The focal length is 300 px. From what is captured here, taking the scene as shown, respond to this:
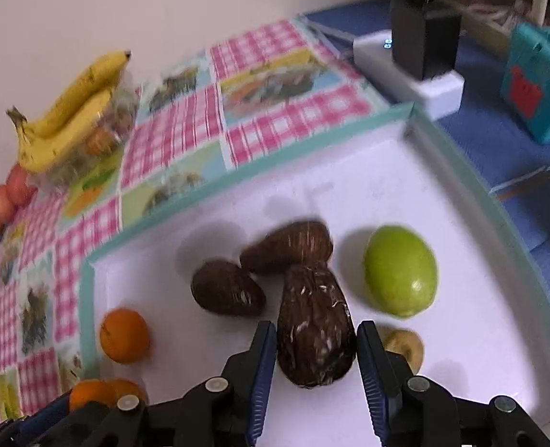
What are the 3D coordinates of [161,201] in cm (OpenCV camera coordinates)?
(-9.7, -2.0, 23.8)

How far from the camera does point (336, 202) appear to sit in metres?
0.187

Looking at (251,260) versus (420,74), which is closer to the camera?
(251,260)

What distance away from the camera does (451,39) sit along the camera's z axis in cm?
15.5

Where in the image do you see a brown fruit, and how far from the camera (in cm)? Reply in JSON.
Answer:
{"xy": [315, 328], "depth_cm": 11.1}

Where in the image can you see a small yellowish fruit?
(406, 347)

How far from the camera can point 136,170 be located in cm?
27.3

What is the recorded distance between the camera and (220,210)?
0.701 ft

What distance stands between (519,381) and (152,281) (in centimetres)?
25.0

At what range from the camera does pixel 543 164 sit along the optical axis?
15.3 cm

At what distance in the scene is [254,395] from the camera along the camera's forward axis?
0.244 ft

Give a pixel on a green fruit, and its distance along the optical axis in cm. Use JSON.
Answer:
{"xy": [400, 271], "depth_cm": 12.2}

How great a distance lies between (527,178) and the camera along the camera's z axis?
152 mm

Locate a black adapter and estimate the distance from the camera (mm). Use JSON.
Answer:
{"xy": [421, 49], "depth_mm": 165}

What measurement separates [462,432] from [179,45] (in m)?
0.496

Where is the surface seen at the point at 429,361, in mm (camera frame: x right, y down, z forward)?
(79, 70, 125)

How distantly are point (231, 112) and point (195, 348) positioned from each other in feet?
0.666

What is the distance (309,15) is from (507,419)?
18.84 inches

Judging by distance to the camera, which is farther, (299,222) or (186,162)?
(186,162)

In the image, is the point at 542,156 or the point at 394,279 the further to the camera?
the point at 542,156

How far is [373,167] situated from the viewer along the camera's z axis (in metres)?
0.191
